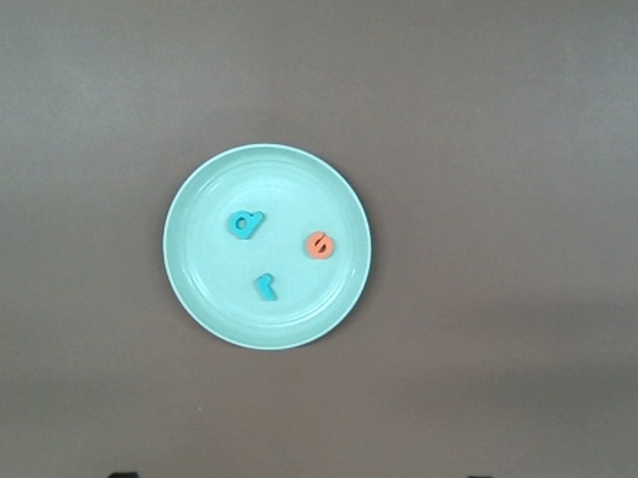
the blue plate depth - 552mm
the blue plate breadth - 198mm
